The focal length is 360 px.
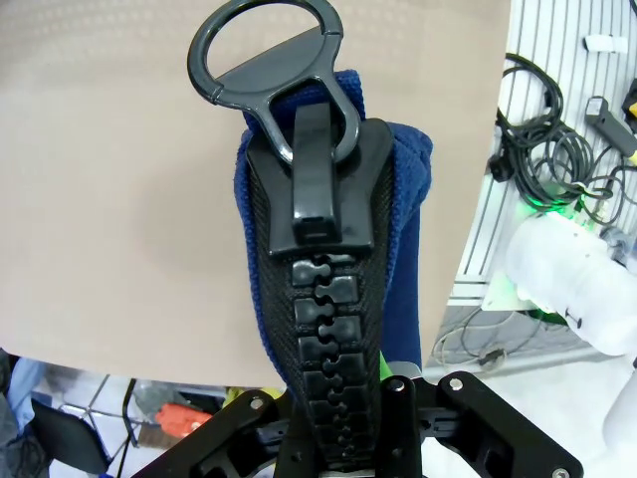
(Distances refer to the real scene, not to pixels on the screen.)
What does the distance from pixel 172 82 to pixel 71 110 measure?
0.336 feet

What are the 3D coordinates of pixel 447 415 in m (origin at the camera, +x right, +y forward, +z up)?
(0.039, 0.097, -0.052)

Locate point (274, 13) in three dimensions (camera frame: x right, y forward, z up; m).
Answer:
(-0.037, 0.251, 0.188)

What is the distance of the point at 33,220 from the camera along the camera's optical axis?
0.944 ft

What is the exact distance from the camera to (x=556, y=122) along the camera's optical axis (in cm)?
43.6

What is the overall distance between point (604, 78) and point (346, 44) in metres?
0.506

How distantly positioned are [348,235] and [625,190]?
2.401 feet

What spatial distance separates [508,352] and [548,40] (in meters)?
1.649

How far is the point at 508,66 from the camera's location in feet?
1.359

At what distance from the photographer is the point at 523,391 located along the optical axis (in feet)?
5.160

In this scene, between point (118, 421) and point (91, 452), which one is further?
point (118, 421)

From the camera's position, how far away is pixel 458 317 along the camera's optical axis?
1517 millimetres

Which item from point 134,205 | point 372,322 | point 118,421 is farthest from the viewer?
point 118,421

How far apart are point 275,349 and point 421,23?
304 millimetres

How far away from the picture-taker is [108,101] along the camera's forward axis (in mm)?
259

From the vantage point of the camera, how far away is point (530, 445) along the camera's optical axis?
7.2 cm

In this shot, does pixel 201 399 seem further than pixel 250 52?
Yes

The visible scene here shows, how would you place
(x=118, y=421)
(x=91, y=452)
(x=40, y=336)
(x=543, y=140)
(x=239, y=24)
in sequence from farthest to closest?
(x=118, y=421), (x=91, y=452), (x=543, y=140), (x=40, y=336), (x=239, y=24)

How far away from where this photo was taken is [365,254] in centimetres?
6.8

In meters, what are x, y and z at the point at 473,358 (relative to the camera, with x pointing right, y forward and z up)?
(0.769, 1.633, -0.569)

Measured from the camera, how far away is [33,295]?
0.320 m

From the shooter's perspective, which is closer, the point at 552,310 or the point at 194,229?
the point at 194,229

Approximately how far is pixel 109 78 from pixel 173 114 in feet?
0.230
